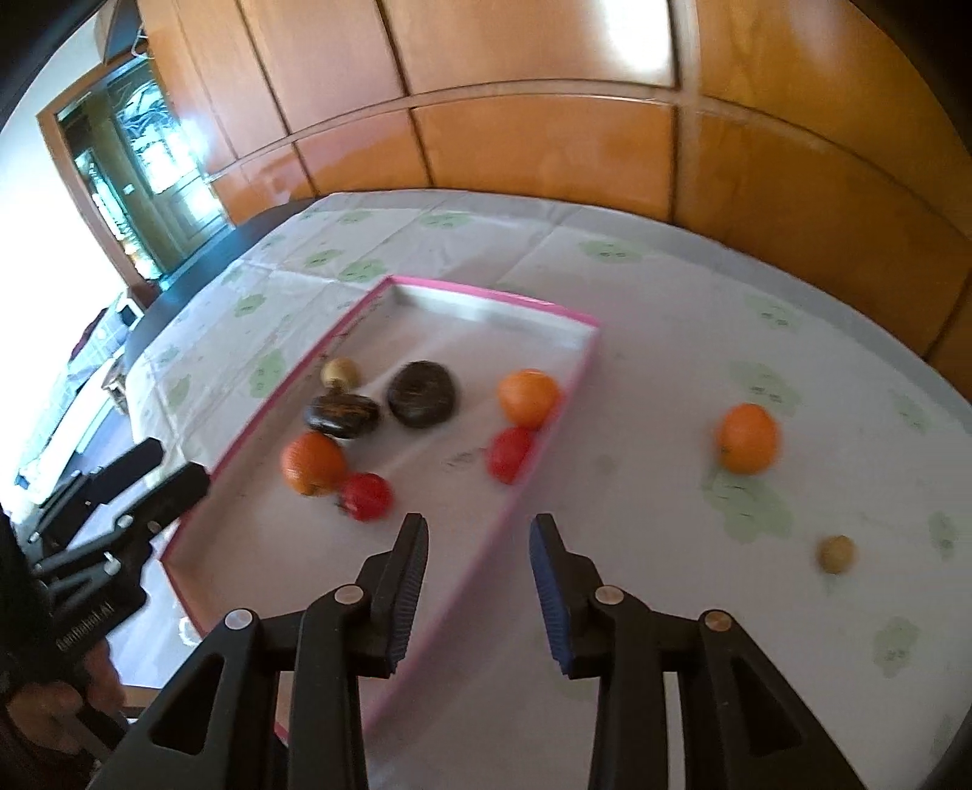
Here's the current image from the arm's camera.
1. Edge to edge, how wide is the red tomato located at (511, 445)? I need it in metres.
0.020 m.
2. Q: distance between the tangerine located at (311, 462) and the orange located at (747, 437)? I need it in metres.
0.248 m.
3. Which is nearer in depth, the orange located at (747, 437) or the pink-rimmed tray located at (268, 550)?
The orange.
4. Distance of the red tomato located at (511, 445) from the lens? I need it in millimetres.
195 mm.
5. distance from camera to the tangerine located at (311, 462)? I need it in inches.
7.8 in.
